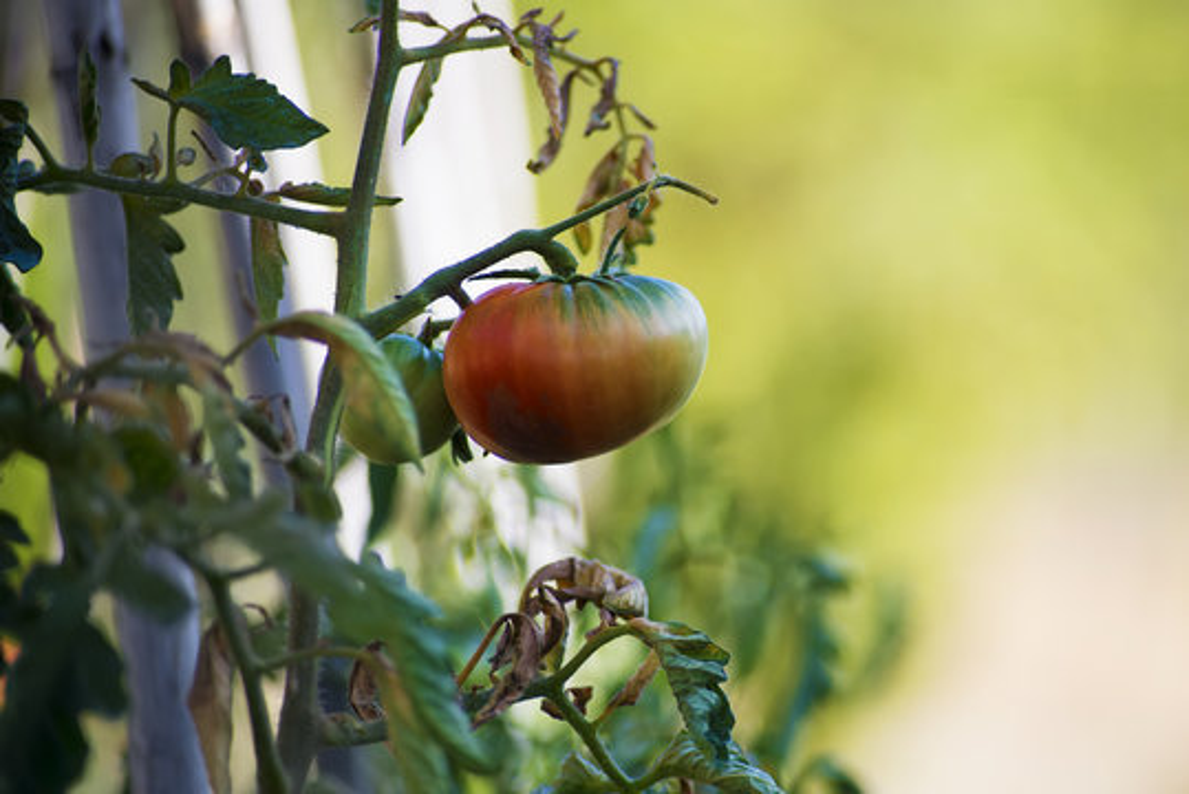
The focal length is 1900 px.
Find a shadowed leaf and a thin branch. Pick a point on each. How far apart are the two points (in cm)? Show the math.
Shadowed leaf: at (360, 378), depth ≈ 51.6 cm
Thin branch: at (506, 250), depth ≈ 57.8 cm
Offset across the image ≈ 5.4 cm
Depth offset = 57.8 - 51.6 = 6.2 cm
Straight-line distance = sqrt(offset across the image^2 + depth offset^2) = sqrt(5.4^2 + 6.2^2) = 8.2 cm
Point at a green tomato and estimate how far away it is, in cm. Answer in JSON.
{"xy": [420, 398], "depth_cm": 65.4}
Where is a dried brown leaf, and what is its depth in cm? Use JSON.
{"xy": [548, 76], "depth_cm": 63.2}
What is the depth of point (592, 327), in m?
0.62
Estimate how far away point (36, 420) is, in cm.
49.4
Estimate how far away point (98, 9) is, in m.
0.76
